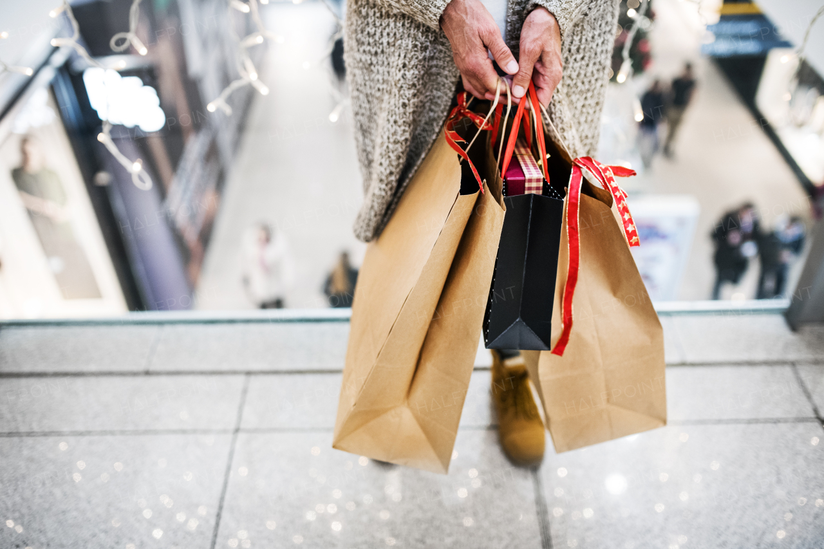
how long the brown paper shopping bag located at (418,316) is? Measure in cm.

~43.9 centimeters

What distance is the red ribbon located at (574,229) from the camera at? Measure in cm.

~56.2 centimeters

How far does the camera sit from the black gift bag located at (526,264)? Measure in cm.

~58.5 centimeters

